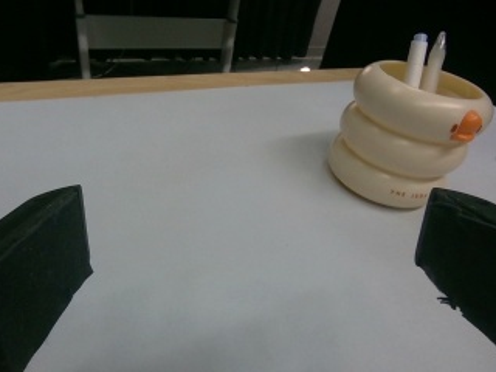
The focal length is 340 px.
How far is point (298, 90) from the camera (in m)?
0.476
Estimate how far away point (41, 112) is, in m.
0.335
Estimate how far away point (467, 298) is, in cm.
7.4
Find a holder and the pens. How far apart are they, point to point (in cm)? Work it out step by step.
Holder: at (406, 144), depth ≈ 25.0 cm
Pens: at (416, 62), depth ≈ 28.3 cm
Difference across the image ≈ 7.8 cm
Depth difference = 28.3 − 25.0 = 3.3 cm
Straight-line distance = √(difference across the image² + depth difference²) = √(7.8² + 3.3²) = 8.5 cm
